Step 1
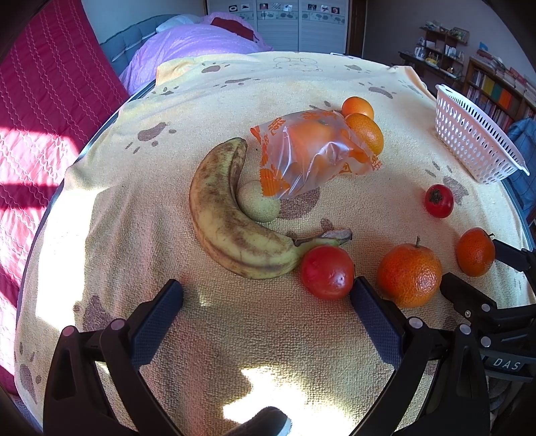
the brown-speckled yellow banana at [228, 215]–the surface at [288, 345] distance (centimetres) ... 7.8
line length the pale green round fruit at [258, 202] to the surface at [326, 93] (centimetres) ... 22.6
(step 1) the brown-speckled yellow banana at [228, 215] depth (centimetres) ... 11.3
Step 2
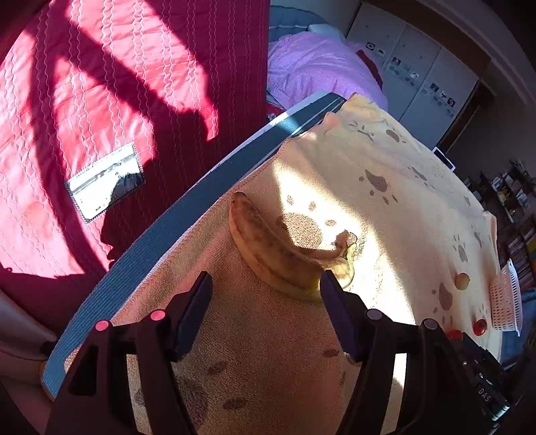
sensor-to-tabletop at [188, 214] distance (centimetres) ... 16.9
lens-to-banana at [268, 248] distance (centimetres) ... 13.8
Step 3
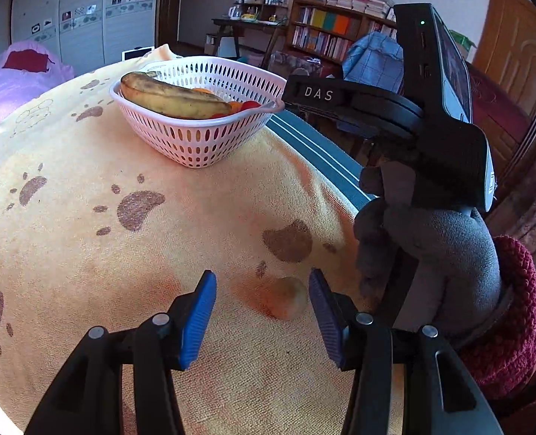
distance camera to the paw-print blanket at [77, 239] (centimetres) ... 14.2
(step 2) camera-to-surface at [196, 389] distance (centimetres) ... 8.5
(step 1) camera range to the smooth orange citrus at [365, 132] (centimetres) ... 15.0
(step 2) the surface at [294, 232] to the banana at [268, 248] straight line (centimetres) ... 4.4
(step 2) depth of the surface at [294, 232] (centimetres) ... 17.5
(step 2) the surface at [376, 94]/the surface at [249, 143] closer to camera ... surface at [249, 143]
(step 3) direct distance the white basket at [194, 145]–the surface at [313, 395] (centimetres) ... 19.9
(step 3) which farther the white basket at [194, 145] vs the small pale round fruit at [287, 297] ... white basket
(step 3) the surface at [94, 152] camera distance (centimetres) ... 19.9
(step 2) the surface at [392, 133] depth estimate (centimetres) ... 40.6
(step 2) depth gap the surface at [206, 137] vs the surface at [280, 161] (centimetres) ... 54.8
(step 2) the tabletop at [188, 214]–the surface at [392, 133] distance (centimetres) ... 49.5
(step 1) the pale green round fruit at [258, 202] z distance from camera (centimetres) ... 12.3
